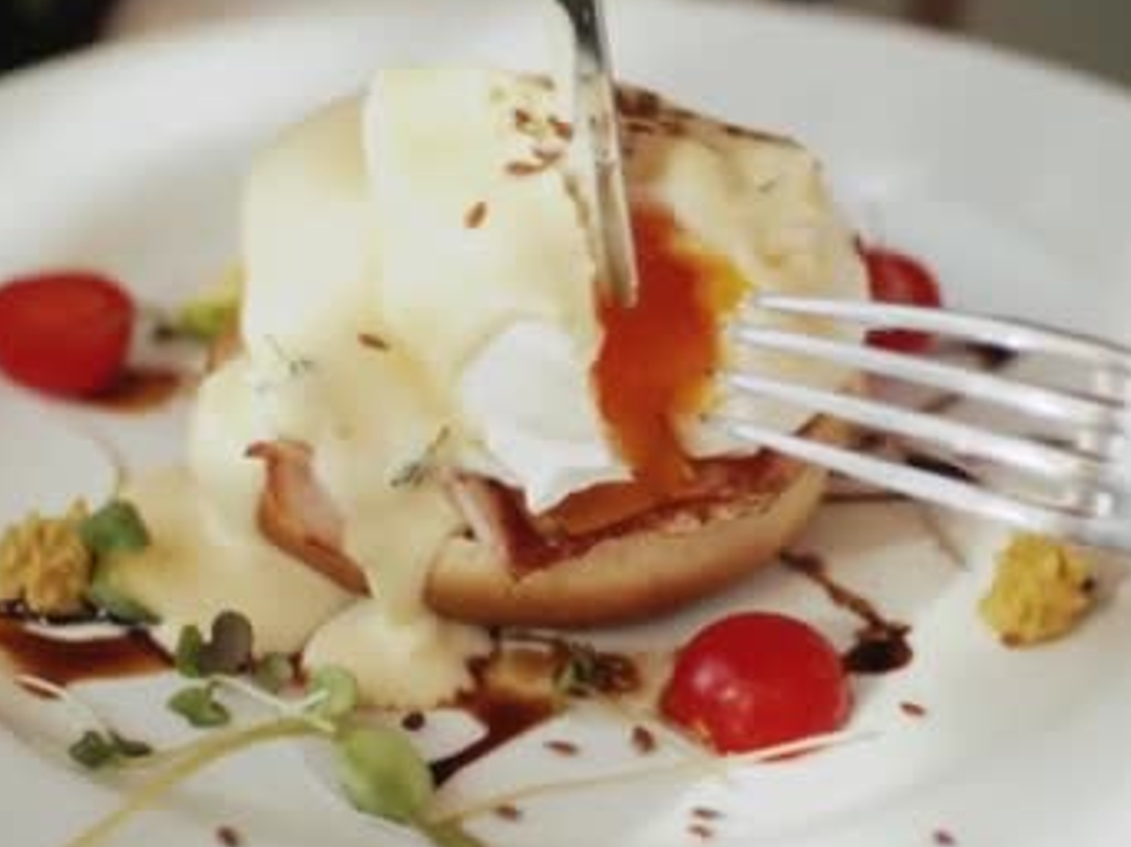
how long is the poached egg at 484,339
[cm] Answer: 10.8
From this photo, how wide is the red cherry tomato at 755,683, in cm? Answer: 2.6
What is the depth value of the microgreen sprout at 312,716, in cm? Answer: 49.2
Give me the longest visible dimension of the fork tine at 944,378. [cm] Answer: 5.2
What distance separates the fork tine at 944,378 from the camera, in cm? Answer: 48.7
